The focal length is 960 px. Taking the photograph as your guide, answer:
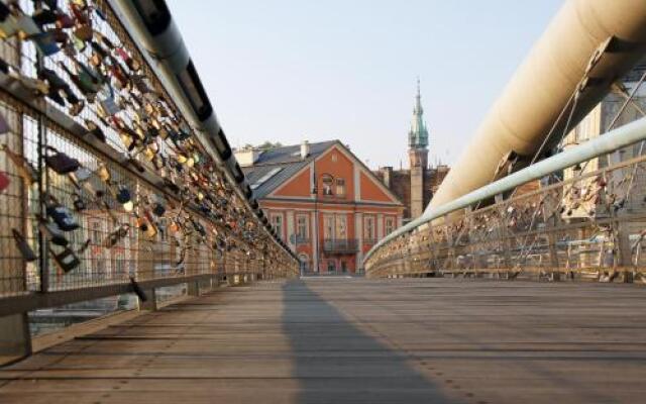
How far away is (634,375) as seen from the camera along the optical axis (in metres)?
2.71

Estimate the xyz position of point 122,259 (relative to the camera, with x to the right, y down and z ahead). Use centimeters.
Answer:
(-102, 29, 491)

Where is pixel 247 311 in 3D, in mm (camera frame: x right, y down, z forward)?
(-433, 631, 5539)

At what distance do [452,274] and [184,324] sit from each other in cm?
1070

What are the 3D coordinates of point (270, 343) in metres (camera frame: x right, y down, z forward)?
(-0.20, 0.53, 3.59)

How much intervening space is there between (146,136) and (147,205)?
476mm

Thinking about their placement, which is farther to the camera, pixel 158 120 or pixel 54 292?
pixel 158 120

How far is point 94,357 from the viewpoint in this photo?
321 centimetres

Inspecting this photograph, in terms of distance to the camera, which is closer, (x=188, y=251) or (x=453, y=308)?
(x=453, y=308)

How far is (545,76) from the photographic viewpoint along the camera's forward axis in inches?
545

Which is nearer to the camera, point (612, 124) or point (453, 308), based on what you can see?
point (453, 308)

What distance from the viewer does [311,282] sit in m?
13.9

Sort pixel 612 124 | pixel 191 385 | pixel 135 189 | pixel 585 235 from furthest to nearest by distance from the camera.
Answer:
pixel 612 124
pixel 585 235
pixel 135 189
pixel 191 385

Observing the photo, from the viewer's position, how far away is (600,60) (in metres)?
12.6

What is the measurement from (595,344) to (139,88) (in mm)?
2800

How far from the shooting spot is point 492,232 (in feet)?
38.2

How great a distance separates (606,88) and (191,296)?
7.73m

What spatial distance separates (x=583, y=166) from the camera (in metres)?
8.62

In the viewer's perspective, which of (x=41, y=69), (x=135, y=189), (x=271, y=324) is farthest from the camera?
(x=135, y=189)

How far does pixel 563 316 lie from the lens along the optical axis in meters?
4.71

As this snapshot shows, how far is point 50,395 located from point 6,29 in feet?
3.41

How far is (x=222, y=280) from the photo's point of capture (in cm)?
1193

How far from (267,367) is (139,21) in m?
1.87
